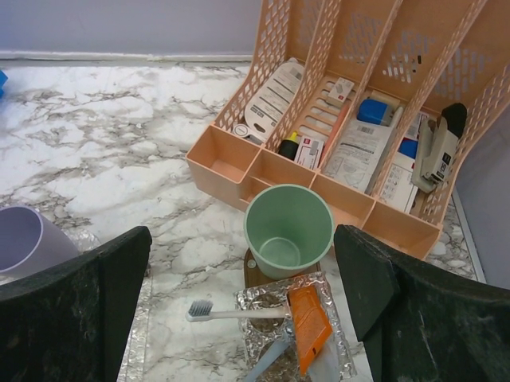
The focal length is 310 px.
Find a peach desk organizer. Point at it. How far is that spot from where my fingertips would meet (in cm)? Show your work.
Where the fingertips would meet: pixel (242, 231), depth ≈ 14.9 cm
Peach desk organizer: pixel (433, 53), depth ≈ 45.9 cm
Ahead = object depth - fingertip depth = 45.9 - 14.9 = 31.0 cm
Right of the fingertips ≈ 26.8 cm
Down from the fingertips ≈ -22.4 cm
Total distance = √(ahead² + right² + down²) = √(31.0² + 26.8² + (-22.4)²) = 46.7 cm
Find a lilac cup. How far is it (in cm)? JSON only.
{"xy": [40, 252], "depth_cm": 34.0}
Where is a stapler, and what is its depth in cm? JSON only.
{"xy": [440, 135], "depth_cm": 45.9}
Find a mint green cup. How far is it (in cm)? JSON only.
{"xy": [289, 224], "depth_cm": 38.8}
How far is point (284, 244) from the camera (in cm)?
42.2
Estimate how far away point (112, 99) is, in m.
0.568
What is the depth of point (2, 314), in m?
0.061
